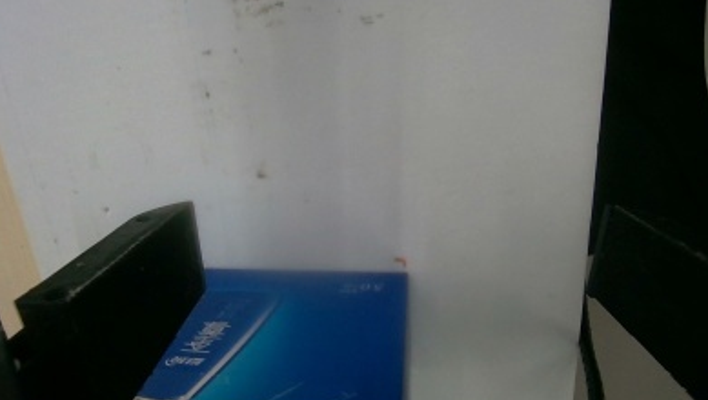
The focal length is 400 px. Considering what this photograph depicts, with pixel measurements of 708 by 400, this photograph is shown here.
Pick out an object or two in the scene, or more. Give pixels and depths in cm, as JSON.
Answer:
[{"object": "box", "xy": [286, 346], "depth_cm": 23.9}]

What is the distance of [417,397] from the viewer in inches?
14.31

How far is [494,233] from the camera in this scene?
31.2 centimetres

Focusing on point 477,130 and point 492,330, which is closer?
point 477,130

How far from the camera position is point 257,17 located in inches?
11.60

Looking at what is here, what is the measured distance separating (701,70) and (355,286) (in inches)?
13.48

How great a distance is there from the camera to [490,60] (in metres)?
0.280

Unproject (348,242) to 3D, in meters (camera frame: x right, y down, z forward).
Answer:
(-0.005, 0.036, 0.332)

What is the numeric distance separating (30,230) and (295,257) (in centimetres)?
26.5

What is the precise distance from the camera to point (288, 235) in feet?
1.111

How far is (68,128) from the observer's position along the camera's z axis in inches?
13.51

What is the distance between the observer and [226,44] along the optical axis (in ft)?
0.996

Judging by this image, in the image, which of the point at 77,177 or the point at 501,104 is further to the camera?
the point at 77,177

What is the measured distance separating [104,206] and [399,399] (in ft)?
1.029

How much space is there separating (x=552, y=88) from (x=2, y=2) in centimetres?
43.5

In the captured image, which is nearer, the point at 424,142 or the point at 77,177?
the point at 424,142

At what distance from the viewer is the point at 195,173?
1.104ft

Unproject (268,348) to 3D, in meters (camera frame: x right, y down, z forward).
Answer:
(-0.052, 0.090, 0.238)
